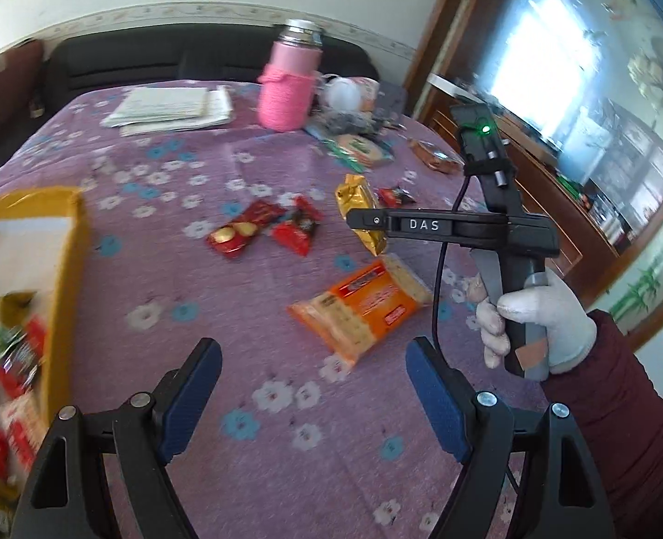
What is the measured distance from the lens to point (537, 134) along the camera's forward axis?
94.6 cm

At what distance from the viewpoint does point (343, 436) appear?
17.1cm

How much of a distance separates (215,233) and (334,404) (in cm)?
17.4

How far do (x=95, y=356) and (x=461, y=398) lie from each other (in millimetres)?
216

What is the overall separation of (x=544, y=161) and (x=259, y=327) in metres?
1.17

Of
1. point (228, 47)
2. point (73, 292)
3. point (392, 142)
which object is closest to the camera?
point (73, 292)

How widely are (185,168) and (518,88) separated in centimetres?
180.0

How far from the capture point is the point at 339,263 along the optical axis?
274 mm

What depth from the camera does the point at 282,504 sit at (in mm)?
128

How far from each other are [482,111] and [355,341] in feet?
0.62

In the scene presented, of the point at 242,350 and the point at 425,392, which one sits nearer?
the point at 425,392

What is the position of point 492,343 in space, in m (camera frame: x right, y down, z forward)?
(0.126, 0.057, 0.191)

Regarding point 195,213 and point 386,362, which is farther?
point 195,213

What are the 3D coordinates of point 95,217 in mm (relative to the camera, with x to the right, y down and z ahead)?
(-235, -52, 209)

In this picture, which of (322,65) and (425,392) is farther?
(322,65)

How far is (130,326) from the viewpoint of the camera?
0.17 meters

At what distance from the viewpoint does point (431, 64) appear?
4.400 ft

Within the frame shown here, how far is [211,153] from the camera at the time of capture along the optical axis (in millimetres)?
318

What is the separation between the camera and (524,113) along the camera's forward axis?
3.773 ft

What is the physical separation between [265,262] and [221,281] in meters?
0.04

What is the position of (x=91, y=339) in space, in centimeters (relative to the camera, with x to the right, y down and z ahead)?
(-17.2, 5.2, 14.7)

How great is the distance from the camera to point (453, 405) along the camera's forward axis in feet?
0.24

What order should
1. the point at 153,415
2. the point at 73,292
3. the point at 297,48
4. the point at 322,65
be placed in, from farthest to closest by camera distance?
the point at 322,65 → the point at 297,48 → the point at 73,292 → the point at 153,415
